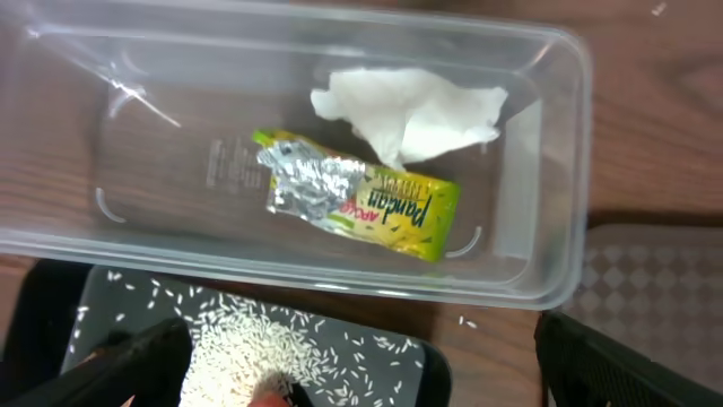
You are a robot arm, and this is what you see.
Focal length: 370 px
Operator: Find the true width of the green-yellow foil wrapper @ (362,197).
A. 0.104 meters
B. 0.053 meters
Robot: B
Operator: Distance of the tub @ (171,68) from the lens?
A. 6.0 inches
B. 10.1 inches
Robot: B
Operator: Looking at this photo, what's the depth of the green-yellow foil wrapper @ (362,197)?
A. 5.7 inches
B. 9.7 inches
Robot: B
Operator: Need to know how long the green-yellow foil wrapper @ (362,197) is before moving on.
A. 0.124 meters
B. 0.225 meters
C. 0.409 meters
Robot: A
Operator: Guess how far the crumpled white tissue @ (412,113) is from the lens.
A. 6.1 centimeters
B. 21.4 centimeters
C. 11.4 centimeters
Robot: B
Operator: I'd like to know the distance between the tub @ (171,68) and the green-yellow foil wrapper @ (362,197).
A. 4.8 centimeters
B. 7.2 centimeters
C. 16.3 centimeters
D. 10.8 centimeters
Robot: C
